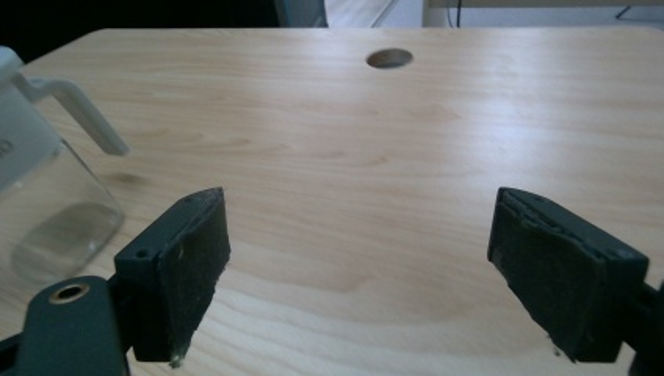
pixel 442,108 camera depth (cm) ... 28.5
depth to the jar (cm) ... 19.5
